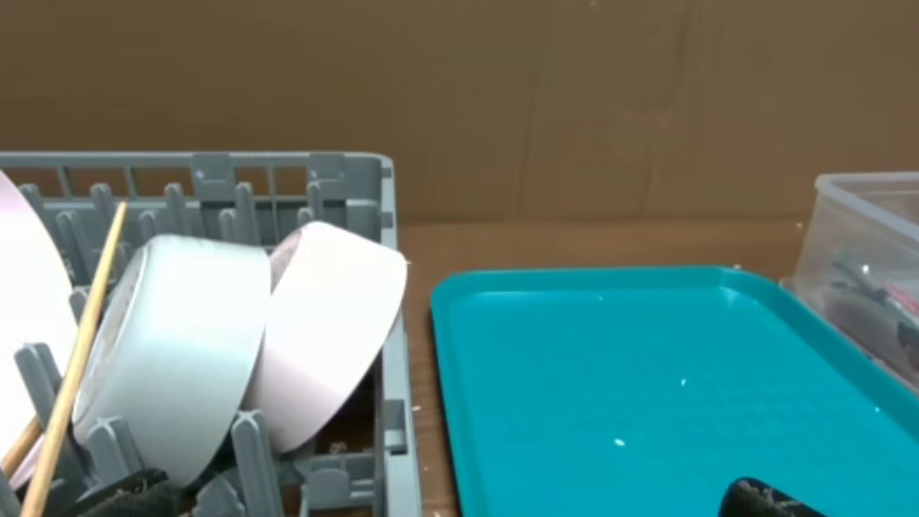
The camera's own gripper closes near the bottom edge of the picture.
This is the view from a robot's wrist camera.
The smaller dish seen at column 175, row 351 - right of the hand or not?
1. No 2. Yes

1

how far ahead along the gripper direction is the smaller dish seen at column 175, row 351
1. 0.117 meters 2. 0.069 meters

1

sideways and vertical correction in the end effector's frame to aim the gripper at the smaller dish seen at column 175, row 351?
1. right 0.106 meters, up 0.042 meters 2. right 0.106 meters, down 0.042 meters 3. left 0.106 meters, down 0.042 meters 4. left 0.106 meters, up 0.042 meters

3

